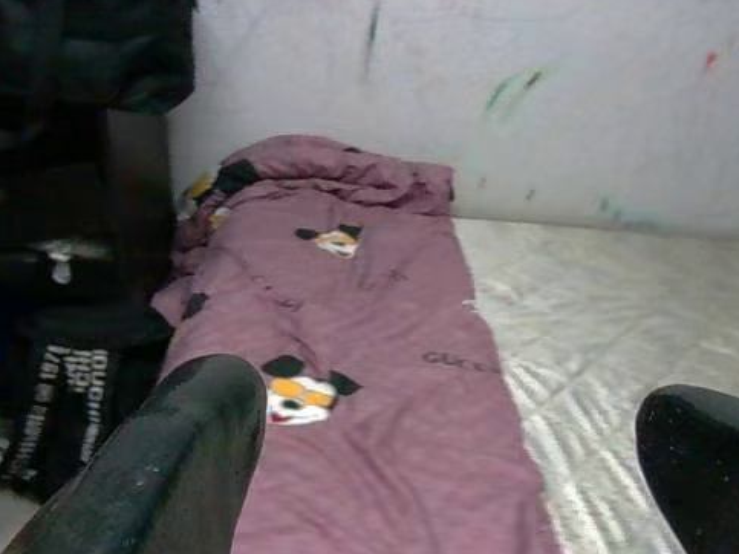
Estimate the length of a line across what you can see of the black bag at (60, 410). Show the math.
True size ≈ 35.4 cm
Endpoints: (21, 493), (111, 304)
Size in the image = √((111 − 21)² + (493 − 304)²) = 209 px
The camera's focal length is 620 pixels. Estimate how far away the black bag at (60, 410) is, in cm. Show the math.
Distance from the camera = focal length × true size ÷ size in the image = 620 × 35.4 ÷ 209 = 105.0 cm
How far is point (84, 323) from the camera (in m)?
0.993
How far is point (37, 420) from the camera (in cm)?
98.6
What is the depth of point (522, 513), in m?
0.604
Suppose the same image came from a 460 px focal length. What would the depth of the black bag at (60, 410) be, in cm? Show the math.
Distance from the camera = focal length × true size ÷ size in the image = 460 × 35.4 ÷ 209 = 77.9 cm
